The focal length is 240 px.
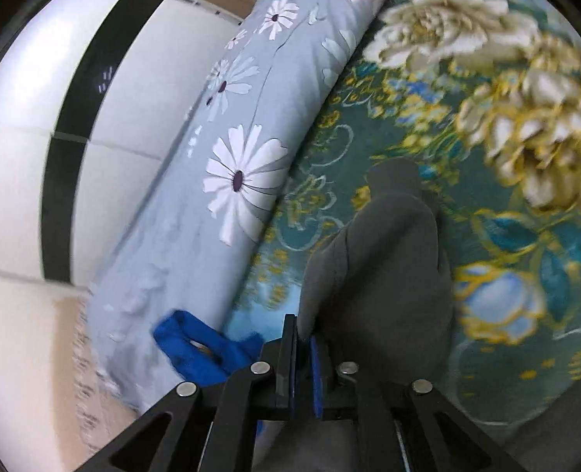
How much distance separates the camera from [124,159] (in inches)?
44.62

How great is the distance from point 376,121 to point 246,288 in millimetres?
321

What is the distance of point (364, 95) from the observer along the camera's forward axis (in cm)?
27.1

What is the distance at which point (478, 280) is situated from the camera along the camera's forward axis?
5.78 inches

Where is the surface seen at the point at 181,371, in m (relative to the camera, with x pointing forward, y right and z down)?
(0.408, -0.238, 0.285)

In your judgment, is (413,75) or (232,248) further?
(232,248)

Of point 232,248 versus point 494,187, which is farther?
point 232,248

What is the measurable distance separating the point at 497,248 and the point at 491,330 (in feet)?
0.217

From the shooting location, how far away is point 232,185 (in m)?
0.377

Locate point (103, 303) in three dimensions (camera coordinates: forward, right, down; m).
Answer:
(0.728, -0.779, 0.257)

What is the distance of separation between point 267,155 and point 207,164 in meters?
0.178

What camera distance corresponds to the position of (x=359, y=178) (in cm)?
26.0

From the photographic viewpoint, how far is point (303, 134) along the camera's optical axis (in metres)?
0.325

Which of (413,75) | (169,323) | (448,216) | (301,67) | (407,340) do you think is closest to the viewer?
(407,340)

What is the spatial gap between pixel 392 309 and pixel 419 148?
171 mm

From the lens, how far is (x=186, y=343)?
0.373m

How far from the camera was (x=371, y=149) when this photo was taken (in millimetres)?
252

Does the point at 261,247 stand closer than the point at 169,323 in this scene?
Yes

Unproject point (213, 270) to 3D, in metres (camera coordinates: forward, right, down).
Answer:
(0.400, -0.137, 0.060)

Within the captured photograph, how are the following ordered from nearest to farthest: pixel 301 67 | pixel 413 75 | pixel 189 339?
pixel 413 75 → pixel 301 67 → pixel 189 339

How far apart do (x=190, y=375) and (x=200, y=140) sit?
505mm

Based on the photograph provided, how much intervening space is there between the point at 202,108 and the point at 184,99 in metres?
0.569

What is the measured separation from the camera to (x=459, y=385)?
133mm
